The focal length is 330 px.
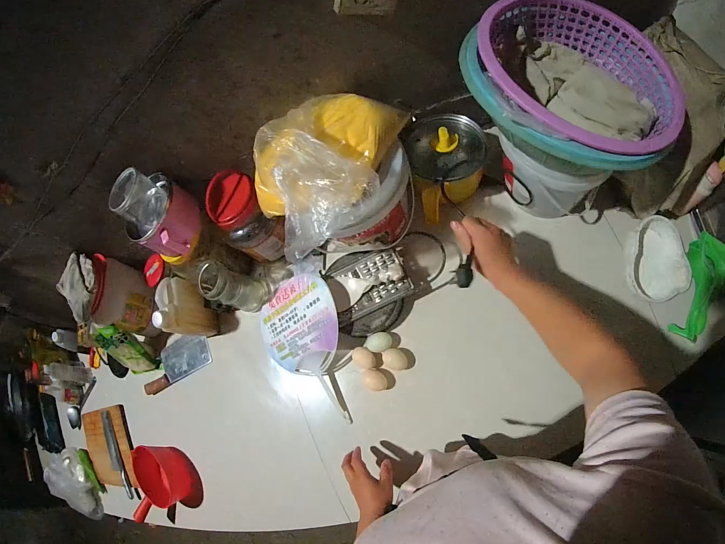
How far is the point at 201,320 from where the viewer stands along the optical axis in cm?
71.4

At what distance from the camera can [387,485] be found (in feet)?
1.518

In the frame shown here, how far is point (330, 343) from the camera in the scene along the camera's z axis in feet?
1.999

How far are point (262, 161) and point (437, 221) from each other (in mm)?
353

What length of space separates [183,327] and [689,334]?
3.560ft

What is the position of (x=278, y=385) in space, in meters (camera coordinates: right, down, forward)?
(-0.189, 0.245, 0.676)

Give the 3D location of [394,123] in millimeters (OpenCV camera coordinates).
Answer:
(46, -241, 501)

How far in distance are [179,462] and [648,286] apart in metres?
1.187

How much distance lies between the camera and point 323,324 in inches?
24.44

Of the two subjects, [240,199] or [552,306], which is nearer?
[552,306]

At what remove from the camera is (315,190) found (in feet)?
1.523

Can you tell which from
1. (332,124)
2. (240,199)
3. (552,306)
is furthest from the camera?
(240,199)

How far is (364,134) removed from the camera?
1.567 ft

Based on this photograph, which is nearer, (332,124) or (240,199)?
(332,124)

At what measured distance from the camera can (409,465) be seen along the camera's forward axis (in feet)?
1.766

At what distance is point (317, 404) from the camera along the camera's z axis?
64.4 cm

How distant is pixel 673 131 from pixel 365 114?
45.8 cm

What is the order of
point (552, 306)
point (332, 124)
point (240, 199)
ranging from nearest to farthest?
point (552, 306), point (332, 124), point (240, 199)

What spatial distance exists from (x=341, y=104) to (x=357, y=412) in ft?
1.858

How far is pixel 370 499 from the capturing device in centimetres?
44.6

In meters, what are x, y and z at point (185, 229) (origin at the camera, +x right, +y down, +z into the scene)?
(-0.369, -0.082, 0.607)

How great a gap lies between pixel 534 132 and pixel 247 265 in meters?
0.659
